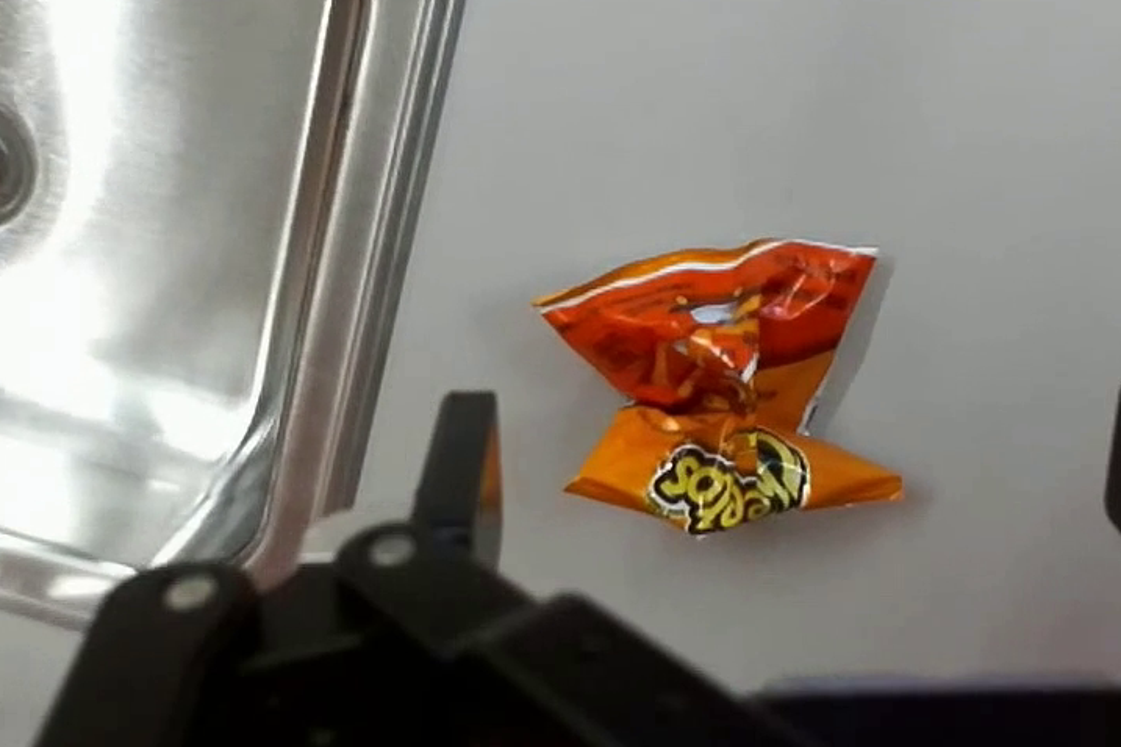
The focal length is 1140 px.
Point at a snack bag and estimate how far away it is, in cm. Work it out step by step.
Position in the image: (709, 327)
Edges: (699, 249), (748, 520)
Span in the image = sqrt((748 - 699)^2 + (520 - 249)^2) = 275 px
Real span: about 9.2 cm
Distance from the camera = focal length * real span / span in the image = 1140 * 9.2 / 275 = 38.1 cm
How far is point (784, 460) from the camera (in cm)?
38.1
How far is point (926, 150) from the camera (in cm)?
39.6
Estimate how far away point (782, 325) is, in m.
0.384
